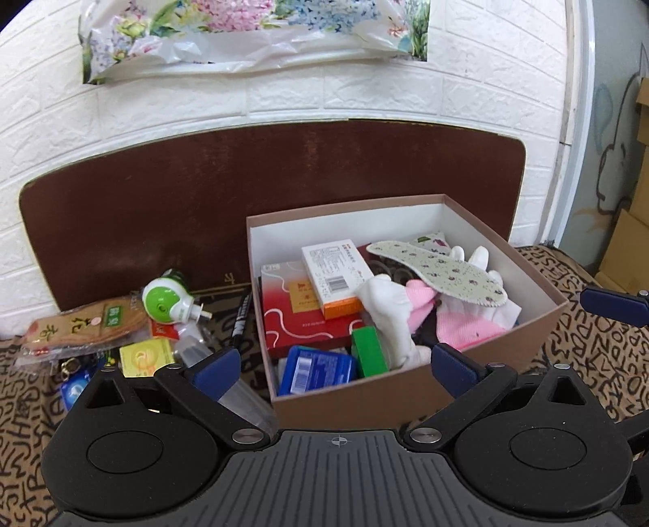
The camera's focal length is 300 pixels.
3D distance between the packaged insole at [84, 324] and the floral insole at [441, 271]: 45.7 cm
dist the dark brown board at [264, 182] to the yellow box at [146, 357]: 26.3 cm
foreground pick, the floral insole at [441, 271] vs the black marker at [241, 320]: the floral insole
more remote of the yellow box at [146, 357] and the brown cardboard box at [405, 397]: the yellow box
the dark brown board at [264, 182]-the point at [301, 321] closer to camera: the point at [301, 321]
